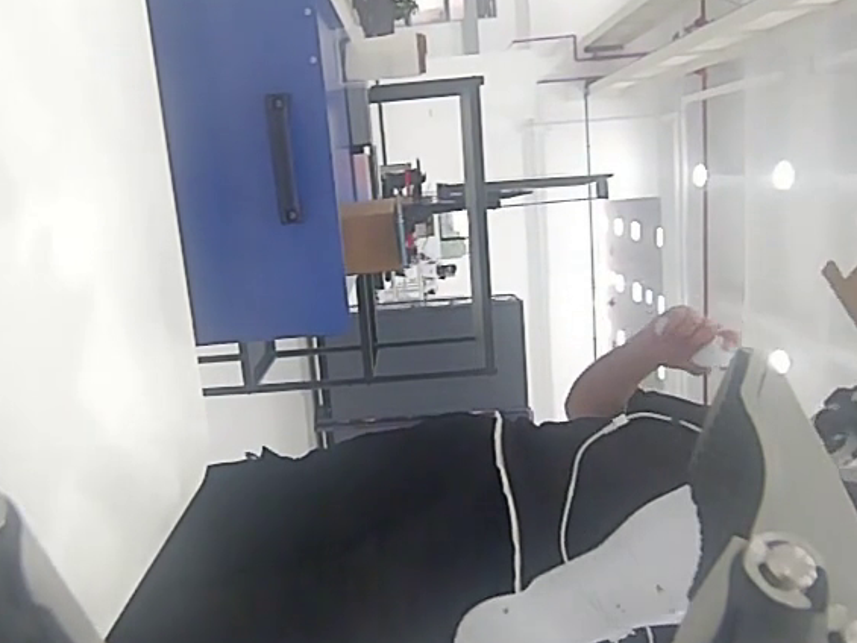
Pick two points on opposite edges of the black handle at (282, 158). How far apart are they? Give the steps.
Actual span ≈ 13.7 cm
Edge pixels: (277, 94), (289, 223)
Apparent span = √((289 − 277)² + (223 − 94)²) = 130 px
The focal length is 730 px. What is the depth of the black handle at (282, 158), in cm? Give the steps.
Distance = focal length × actual span / apparent span = 730 × 13.7 / 130 = 76.9 cm
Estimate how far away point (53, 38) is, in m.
0.491
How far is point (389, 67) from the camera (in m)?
1.299
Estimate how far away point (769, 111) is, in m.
6.266
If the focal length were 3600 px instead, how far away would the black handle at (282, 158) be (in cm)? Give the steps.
Distance = focal length × actual span / apparent span = 3600 × 13.7 / 130 = 379.4 cm
